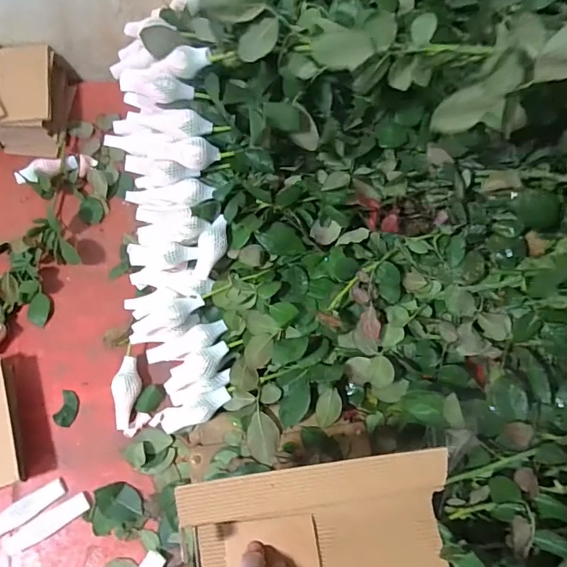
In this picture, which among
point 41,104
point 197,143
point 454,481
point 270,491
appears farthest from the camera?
point 41,104

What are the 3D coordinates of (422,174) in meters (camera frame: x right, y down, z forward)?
(0.166, -0.131, 0.579)

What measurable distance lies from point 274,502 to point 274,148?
1.198ft

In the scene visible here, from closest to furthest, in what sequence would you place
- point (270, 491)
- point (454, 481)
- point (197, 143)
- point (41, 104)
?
point (270, 491) → point (454, 481) → point (197, 143) → point (41, 104)

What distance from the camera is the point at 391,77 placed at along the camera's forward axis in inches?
18.53

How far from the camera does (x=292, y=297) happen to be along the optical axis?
53.8cm

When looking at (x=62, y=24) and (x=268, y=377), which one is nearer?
(x=268, y=377)

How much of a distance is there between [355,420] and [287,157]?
1.066 ft

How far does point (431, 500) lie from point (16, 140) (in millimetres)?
699

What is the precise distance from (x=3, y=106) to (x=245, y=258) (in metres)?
0.42

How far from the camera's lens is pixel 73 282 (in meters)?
0.58

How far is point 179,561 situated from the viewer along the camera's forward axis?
18.43 inches

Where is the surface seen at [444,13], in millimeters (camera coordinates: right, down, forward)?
(180, -303, 552)

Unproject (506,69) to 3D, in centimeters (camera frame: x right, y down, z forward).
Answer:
(18.1, -17.4, 40.2)

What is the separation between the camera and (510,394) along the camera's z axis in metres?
0.50

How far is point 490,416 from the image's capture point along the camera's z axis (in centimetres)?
50.5

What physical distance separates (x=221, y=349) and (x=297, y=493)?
20.7 centimetres

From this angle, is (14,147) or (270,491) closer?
(270,491)

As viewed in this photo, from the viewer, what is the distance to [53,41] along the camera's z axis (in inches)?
26.17

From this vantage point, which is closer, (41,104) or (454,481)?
(454,481)

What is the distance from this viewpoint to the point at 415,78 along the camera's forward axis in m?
0.47

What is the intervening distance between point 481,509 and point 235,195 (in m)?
0.41

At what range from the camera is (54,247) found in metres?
0.59
